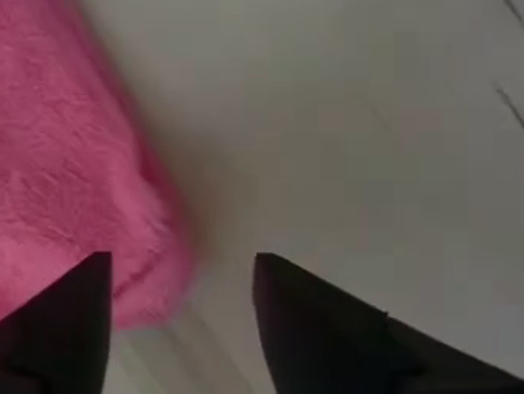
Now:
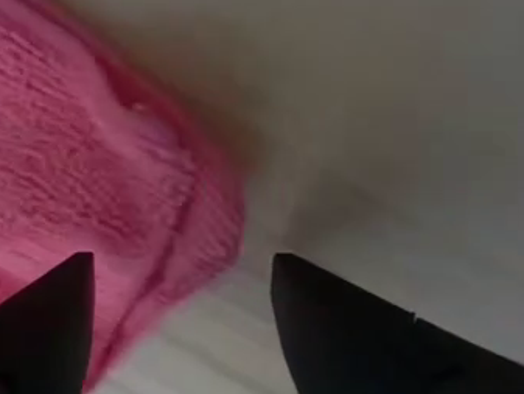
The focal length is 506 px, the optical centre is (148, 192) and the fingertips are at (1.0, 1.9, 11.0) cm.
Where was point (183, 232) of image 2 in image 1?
[142, 282]
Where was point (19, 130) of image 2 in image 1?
[49, 158]
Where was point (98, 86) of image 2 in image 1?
[127, 155]
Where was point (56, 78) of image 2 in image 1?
[98, 137]
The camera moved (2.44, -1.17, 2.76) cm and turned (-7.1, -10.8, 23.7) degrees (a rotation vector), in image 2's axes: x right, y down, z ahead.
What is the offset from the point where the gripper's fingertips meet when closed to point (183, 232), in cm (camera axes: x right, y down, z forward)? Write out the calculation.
Match in image 1: (142, 282)
Lens distortion: small
Without the rotation = (142, 282) rotated by (7.1, 10.8, -23.7) degrees = (260, 196)
Parallax in x = 260 − 183 = 77 px
Pixels from centre = 260 − 148 = 112 px
Depth = (focal length × move right − pixels from centre × move ahead) / parallax = (506 × 2.44 − 112 × 2.76) / 77 = (1234.64 − 309.12) / 77 = 925.52 / 77 = 12.0 cm
Right of the camera = (x − centre x) × depth / focal length = (183 − 148) × 12.0 / 506 = 0.8 cm
Down from the camera = (y − centre y) × depth / focal length = (232 − 192) × 12.0 / 506 = 0.9 cm
From the fingertips = (right, down, depth) − fingertips = (0.8, 0.9, 12.0) − (1.0, 1.9, 11.0) = (-0.2, -1.0, 1.0) cm
Would the fingertips close on that exact spot? maybe
